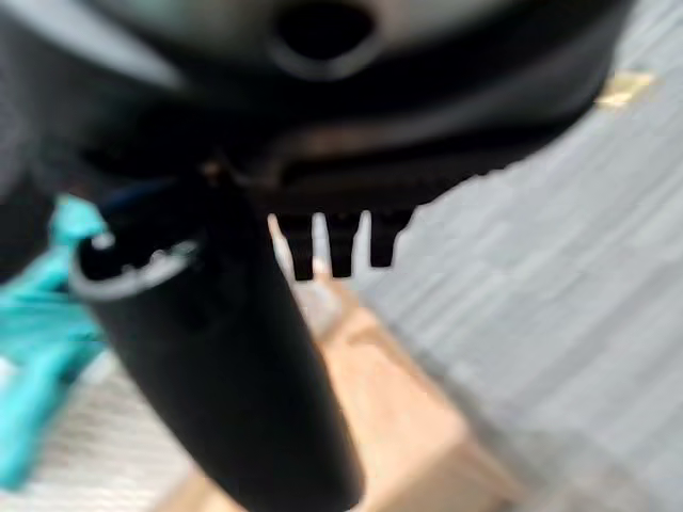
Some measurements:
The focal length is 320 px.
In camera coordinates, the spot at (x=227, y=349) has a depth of 8 cm.
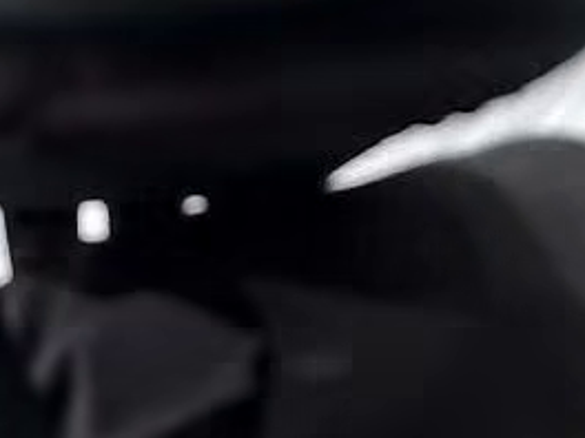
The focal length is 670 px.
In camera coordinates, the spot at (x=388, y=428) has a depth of 11 cm.
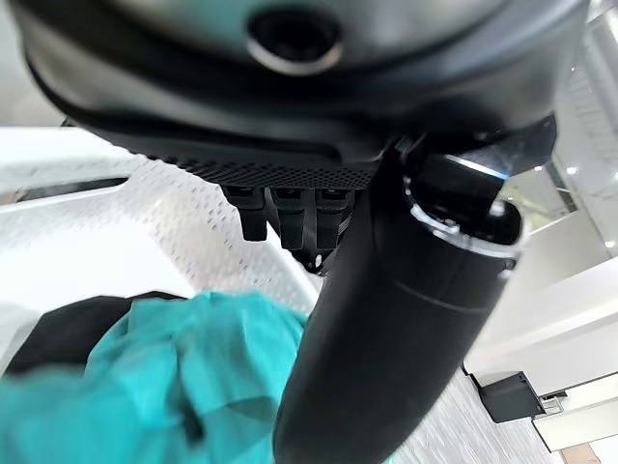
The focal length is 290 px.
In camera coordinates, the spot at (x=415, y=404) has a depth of 8 cm.
